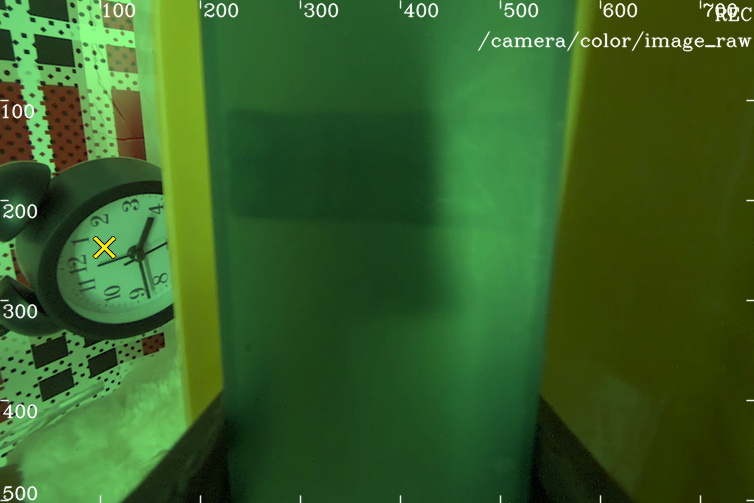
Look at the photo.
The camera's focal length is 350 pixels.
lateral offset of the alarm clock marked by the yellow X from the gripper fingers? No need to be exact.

My estimate is 139 mm to the left.

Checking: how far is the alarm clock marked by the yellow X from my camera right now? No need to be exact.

Approximately 178 mm.

